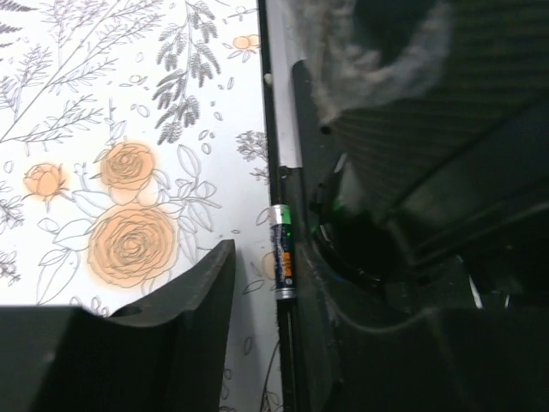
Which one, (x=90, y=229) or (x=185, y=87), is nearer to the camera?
(x=90, y=229)

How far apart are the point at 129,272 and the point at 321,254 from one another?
0.09m

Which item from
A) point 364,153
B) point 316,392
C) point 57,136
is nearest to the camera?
point 364,153

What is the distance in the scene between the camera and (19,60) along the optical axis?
0.623ft

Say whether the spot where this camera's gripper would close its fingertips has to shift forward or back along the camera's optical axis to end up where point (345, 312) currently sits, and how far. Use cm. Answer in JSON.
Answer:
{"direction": "back", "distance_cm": 7.6}

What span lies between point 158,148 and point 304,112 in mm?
79

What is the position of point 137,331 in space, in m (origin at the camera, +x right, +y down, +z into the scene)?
(-0.017, 0.016, 0.043)

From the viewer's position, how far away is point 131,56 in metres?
0.20

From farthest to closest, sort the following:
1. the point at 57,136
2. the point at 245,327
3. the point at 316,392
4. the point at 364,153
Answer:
the point at 57,136 > the point at 245,327 > the point at 316,392 > the point at 364,153

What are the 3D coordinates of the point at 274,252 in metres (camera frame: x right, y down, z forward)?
(0.003, 0.020, 0.153)

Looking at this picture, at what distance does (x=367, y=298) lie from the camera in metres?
0.09

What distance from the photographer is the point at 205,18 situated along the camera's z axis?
211 mm

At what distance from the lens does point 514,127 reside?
0.106ft

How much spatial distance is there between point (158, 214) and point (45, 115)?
0.09 meters

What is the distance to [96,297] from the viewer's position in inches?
5.60

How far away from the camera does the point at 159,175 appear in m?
0.17

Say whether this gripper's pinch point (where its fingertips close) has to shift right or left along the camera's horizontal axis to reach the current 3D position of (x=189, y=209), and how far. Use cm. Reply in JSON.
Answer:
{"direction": "left", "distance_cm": 3.6}

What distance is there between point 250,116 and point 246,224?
2.47 inches

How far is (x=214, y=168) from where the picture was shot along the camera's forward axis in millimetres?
170

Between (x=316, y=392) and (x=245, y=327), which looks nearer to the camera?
(x=316, y=392)

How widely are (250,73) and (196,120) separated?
45 mm

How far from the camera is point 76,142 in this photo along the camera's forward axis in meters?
0.17

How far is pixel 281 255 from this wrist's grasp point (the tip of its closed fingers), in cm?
0.8

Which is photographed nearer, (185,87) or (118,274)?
(118,274)

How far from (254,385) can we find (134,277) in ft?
0.22

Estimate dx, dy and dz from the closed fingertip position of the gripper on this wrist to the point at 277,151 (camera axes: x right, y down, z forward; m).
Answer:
(0.006, -0.048, 0.027)

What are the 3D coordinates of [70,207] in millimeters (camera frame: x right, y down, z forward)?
(-93, -1, 157)
